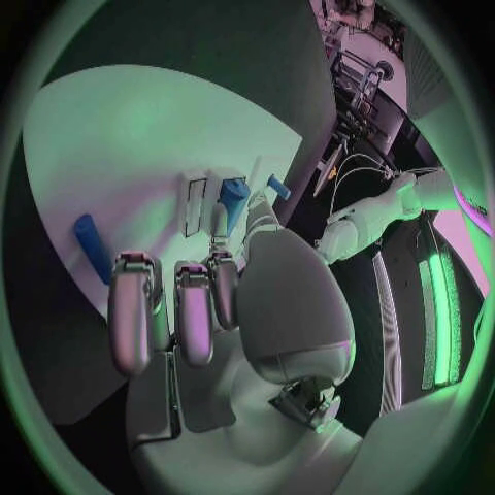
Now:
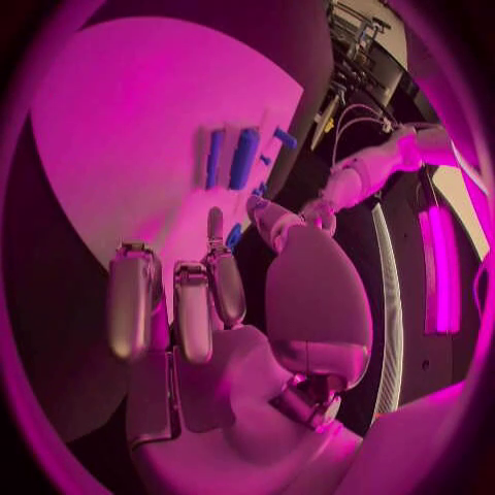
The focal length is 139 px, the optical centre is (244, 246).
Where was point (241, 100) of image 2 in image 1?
[228, 149]
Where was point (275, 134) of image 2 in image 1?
[269, 184]
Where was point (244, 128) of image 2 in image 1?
[227, 179]
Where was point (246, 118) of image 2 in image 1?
[235, 166]
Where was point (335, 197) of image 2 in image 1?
[330, 248]
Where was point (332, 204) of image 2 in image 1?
[327, 255]
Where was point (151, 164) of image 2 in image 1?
[127, 207]
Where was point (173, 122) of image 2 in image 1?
[150, 169]
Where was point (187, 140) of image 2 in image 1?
[165, 187]
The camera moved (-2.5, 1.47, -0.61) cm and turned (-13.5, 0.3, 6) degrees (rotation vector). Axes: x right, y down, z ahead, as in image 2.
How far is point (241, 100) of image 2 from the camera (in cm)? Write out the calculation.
Match in image 1: (228, 149)
Lens distortion: too large to triangulate
Depth ≈ 11.8 cm
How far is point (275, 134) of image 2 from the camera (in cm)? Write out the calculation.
Match in image 1: (269, 184)
Lens distortion: too large to triangulate
Depth ≈ 22.1 cm
